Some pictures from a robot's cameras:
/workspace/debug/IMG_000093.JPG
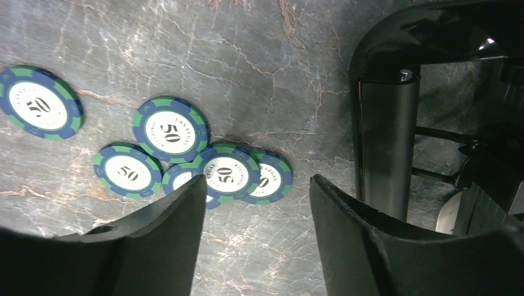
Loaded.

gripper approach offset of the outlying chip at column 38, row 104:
2.1 centimeters
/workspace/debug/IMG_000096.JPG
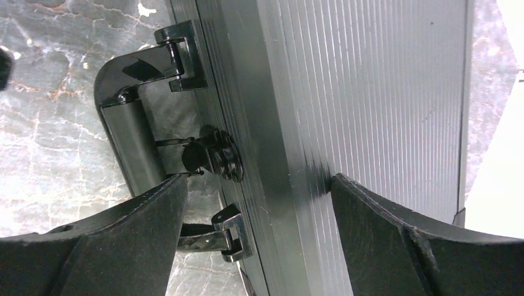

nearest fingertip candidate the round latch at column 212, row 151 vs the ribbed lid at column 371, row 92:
The round latch
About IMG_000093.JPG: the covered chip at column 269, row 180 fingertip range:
1.2 centimeters
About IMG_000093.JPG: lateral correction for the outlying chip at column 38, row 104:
Left
